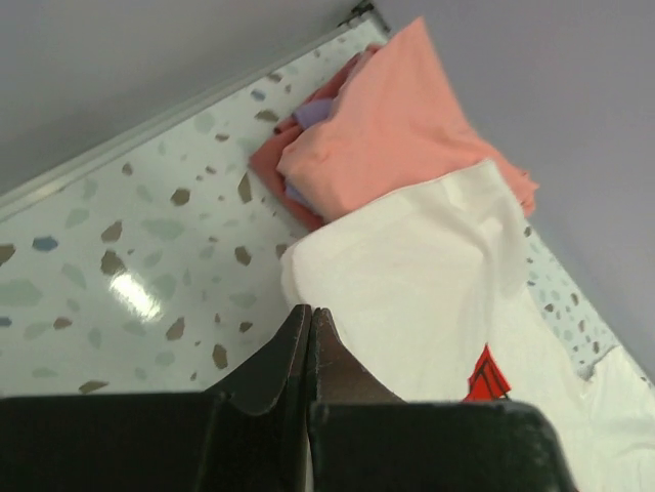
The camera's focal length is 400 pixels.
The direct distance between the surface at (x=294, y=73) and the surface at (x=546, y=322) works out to 47 cm.
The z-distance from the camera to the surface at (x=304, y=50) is 48 cm.
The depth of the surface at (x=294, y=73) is 46 cm.
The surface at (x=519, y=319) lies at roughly 53 cm from the camera.
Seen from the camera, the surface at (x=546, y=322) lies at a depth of 55 cm.
